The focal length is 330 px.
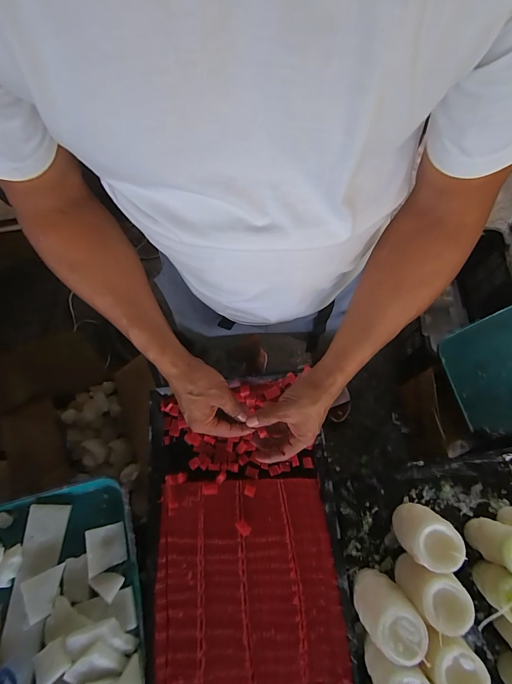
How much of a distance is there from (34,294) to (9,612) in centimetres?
147.4

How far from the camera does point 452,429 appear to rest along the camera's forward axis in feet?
3.26

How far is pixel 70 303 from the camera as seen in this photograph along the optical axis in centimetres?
150.8

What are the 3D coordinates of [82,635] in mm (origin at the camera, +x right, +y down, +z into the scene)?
(-240, 408, 449)

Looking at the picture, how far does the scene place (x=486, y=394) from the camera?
3.370 ft

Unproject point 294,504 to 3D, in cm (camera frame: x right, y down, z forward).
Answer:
(6.2, 26.4, 52.0)

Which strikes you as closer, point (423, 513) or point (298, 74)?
point (298, 74)

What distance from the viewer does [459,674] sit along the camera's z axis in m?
0.36

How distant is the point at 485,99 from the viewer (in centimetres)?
20.7

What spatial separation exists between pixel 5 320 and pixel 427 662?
1901mm

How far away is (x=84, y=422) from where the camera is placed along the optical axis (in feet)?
2.84

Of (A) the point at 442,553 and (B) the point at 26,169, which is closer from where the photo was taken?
(B) the point at 26,169

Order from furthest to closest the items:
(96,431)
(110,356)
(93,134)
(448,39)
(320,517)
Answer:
(110,356)
(96,431)
(320,517)
(93,134)
(448,39)

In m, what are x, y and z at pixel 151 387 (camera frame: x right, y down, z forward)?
(-0.274, 0.122, 0.860)

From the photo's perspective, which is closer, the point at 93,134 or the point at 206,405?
the point at 93,134

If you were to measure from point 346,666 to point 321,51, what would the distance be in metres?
0.67

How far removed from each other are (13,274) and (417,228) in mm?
1861

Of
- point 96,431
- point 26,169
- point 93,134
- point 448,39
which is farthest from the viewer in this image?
point 96,431

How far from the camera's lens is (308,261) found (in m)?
0.31

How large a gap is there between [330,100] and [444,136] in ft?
0.40

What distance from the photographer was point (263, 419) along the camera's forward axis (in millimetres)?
451

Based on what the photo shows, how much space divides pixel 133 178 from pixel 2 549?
593 millimetres

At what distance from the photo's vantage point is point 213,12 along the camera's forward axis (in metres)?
0.15
